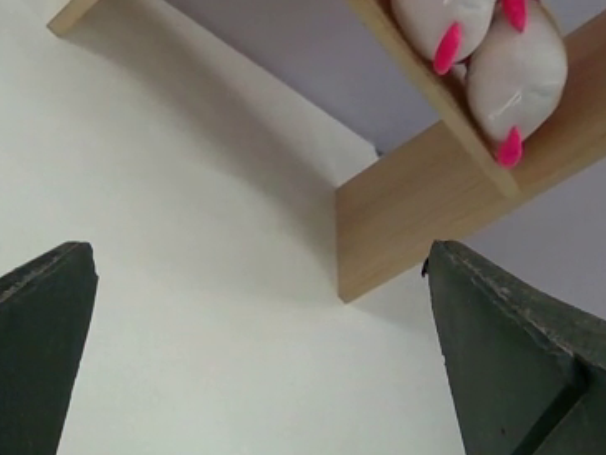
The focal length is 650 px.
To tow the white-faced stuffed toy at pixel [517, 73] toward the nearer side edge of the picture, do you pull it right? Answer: Yes
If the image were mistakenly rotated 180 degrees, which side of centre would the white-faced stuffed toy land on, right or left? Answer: Left
